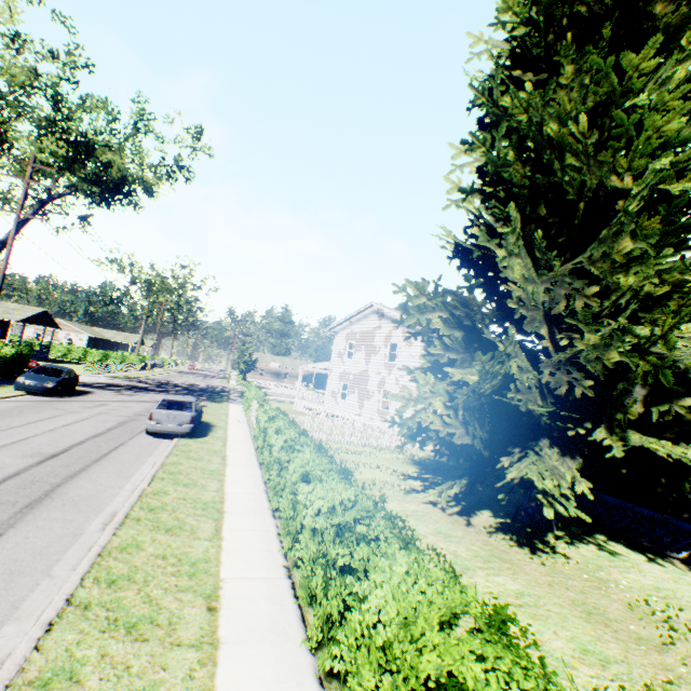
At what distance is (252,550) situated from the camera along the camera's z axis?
661cm

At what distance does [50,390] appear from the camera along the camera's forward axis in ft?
64.4

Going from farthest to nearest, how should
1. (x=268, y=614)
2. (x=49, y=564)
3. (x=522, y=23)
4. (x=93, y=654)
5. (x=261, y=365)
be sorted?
(x=261, y=365) > (x=522, y=23) > (x=49, y=564) > (x=268, y=614) > (x=93, y=654)

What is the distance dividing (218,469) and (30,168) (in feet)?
58.2

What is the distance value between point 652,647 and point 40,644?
29.2 ft

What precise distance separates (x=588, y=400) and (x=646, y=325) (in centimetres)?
233

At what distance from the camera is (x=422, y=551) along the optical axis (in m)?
4.08

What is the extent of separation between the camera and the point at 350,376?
29016mm

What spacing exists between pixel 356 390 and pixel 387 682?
82.1ft

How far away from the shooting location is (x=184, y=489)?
9.03 m

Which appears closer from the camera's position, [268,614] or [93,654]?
[93,654]

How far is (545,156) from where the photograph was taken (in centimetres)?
978

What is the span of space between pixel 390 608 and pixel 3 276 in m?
21.9

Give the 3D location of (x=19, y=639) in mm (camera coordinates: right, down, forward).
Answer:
(-3798, 3433, 4031)

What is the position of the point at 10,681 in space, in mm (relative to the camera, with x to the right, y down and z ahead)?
(-3315, 3325, 3416)

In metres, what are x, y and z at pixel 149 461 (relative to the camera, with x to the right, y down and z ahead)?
(-6.38, 3.78, 11.24)

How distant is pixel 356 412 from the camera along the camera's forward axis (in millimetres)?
27516

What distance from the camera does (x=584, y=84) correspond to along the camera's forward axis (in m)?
10.6

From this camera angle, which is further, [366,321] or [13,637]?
[366,321]

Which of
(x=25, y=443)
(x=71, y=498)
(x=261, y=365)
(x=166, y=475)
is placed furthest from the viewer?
(x=261, y=365)

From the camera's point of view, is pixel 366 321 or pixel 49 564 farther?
pixel 366 321

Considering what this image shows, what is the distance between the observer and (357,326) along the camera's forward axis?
1160 inches

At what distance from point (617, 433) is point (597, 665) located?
185 inches
